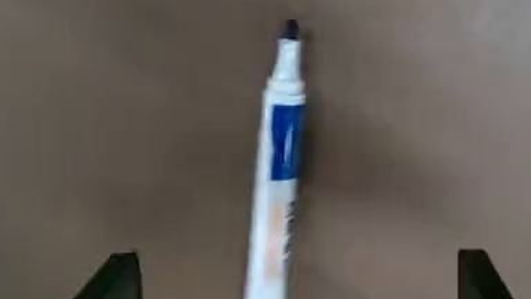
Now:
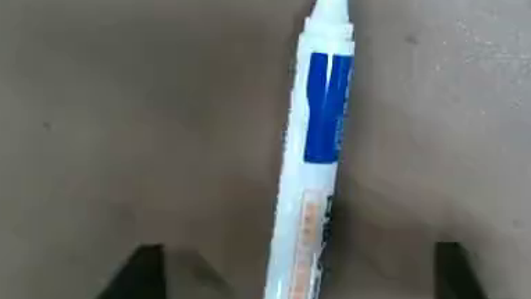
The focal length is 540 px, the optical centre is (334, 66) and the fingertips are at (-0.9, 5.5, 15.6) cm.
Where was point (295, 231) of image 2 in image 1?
[267, 227]
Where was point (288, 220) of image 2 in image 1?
[261, 219]
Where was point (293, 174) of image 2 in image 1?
[264, 189]
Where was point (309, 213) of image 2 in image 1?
[277, 214]
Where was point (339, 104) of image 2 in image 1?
[296, 139]
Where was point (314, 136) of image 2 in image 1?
[278, 164]
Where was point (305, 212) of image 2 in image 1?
[273, 214]
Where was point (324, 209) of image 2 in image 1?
[288, 210]
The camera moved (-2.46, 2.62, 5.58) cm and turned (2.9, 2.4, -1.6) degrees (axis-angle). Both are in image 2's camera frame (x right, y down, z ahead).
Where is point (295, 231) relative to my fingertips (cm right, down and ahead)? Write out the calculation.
Match in image 1: (267, 227)
Lens distortion: small
Corrected for the turn = (267, 227) rotated by (-2.9, -2.4, 1.6) degrees = (238, 256)
Shift in x = 238 - 295 = -57 px
Pixels from centre = 238 - 334 = -96 px
Depth = (focal length * move right - pixels from centre * move ahead) / shift = (540 * (-2.46) - (-96) * 5.58) / (-57) = (-1328.4 - (-535.68)) / (-57) = -792.72 / (-57) = 13.9 cm
Right of the camera = (x - centre x) * depth / focal length = (295 - 334) * 13.9 / 540 = -1.0 cm
Down from the camera = (y - centre y) * depth / focal length = (231 - 66) * 13.9 / 540 = 4.2 cm
Offset = (right, down, depth) - fingertips = (-1.0, 4.2, 13.9) - (-0.9, 5.5, 15.6) = (-0.1, -1.3, -1.7) cm
Would the fingertips close on that exact spot? maybe
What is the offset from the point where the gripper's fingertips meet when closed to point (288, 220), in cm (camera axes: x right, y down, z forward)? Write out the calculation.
Match in image 1: (261, 219)
Lens distortion: small
Corrected for the turn = (261, 219) rotated by (-2.9, -2.4, 1.6) degrees = (232, 248)
Shift in x = 232 - 288 = -56 px
Pixels from centre = 232 - 334 = -102 px
Depth = (focal length * move right - pixels from centre * move ahead) / shift = (540 * (-2.46) - (-102) * 5.58) / (-56) = (-1328.4 - (-569.16)) / (-56) = -759.24 / (-56) = 13.6 cm
Right of the camera = (x - centre x) * depth / focal length = (288 - 334) * 13.6 / 540 = -1.2 cm
Down from the camera = (y - centre y) * depth / focal length = (220 - 66) * 13.6 / 540 = 3.9 cm
Offset = (right, down, depth) - fingertips = (-1.2, 3.9, 13.6) - (-0.9, 5.5, 15.6) = (-0.3, -1.6, -2.0) cm
Would the fingertips close on that exact spot? maybe
